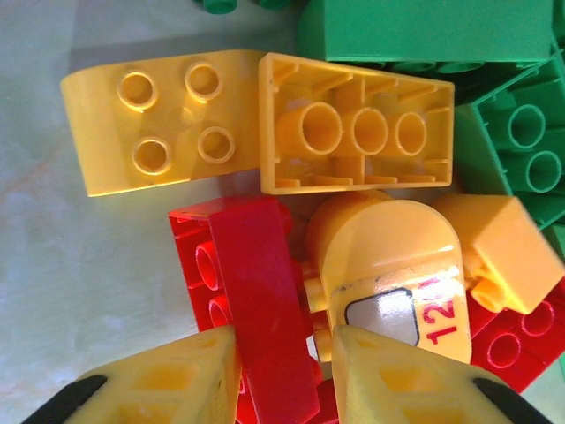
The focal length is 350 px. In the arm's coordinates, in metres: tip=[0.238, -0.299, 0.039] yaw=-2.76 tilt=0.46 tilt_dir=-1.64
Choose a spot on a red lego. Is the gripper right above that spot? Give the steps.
Red lego: pixel (230, 238)
Spot straight below the gripper: (286, 320)
Error right in the image ≈ -0.015 m
Error up in the image ≈ 0.024 m
Image right, in the arm's axes = (cos(yaw), sin(yaw)) = (cos(-2.76), sin(-2.76)) = (-0.928, -0.372)
Image up, in the arm's axes = (-sin(yaw), cos(yaw)) = (0.372, -0.928)
Move = error right · image right + error up · image up = -0.015 · (-0.928, -0.372) + 0.024 · (0.372, -0.928) = (0.023, -0.017) m
New position = tip + move = (0.238, -0.299) + (0.023, -0.017) = (0.261, -0.316) m
Length of the move = √(0.023² + (-0.017)²) = 0.029 m
Lined up (within 0.02 m)? 0.029 ≥ 0.02, so no
